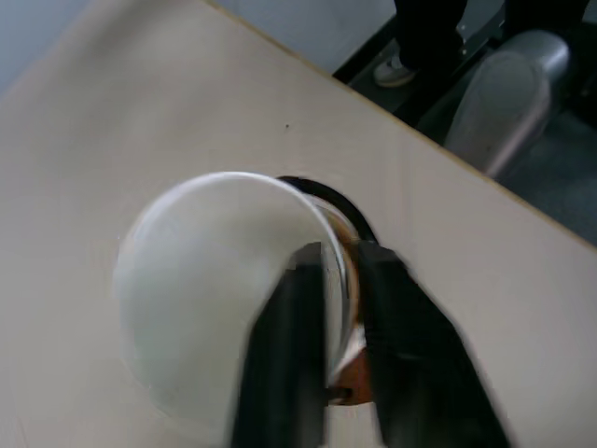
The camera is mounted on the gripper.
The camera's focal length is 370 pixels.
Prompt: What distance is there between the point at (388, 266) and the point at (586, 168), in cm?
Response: Roughly 110.6 cm in a straight line.

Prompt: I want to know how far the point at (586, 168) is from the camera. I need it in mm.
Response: The depth is 915 mm.

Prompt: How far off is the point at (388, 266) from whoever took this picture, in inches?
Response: About 3.1 in from the camera.

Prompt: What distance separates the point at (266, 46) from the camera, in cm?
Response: It's about 34.1 cm away.

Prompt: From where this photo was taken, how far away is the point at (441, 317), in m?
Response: Estimated at 0.069 m.

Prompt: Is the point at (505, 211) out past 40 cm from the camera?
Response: no

